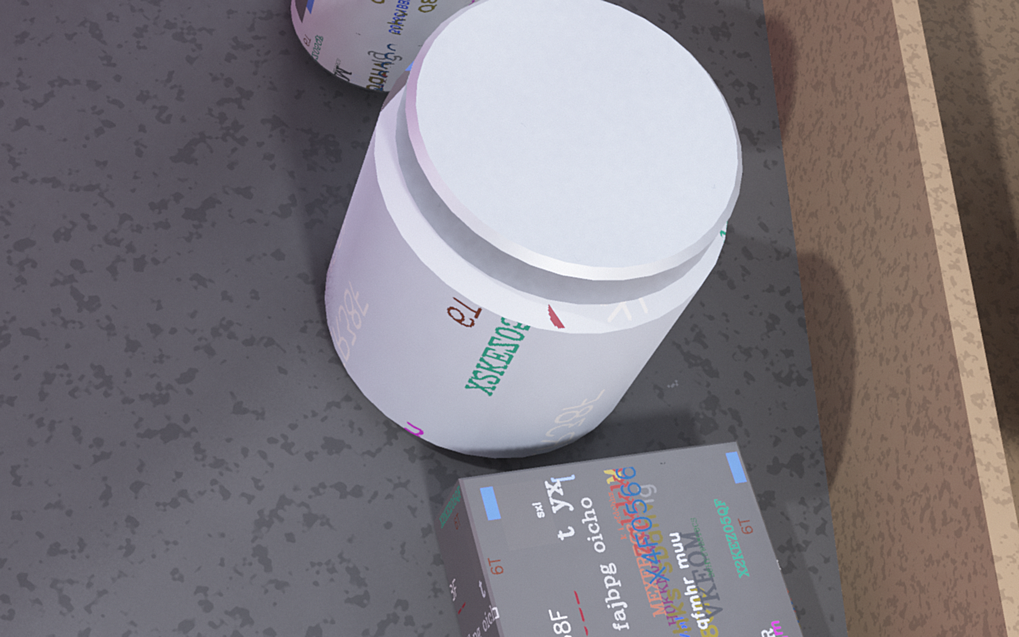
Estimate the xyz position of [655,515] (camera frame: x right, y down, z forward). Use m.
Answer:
(0.036, 0.049, 0.419)

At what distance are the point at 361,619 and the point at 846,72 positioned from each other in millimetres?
209

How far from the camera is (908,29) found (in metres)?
0.46

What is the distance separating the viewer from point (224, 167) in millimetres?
470

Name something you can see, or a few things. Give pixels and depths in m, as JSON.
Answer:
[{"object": "jar", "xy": [529, 223], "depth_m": 0.372}]

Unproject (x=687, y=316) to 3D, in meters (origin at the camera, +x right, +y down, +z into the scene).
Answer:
(0.051, -0.001, 0.487)

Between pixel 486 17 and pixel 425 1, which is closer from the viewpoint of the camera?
pixel 486 17

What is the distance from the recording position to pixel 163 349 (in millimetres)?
438

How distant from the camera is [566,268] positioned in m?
0.37

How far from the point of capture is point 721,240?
0.41 metres

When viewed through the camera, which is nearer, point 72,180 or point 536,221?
point 536,221

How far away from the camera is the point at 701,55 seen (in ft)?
1.77

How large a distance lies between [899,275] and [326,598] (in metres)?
0.17

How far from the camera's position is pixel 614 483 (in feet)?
1.38

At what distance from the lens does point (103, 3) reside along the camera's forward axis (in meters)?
0.49

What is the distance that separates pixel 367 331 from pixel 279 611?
0.235 feet

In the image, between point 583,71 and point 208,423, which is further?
point 208,423

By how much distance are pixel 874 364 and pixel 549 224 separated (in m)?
0.12
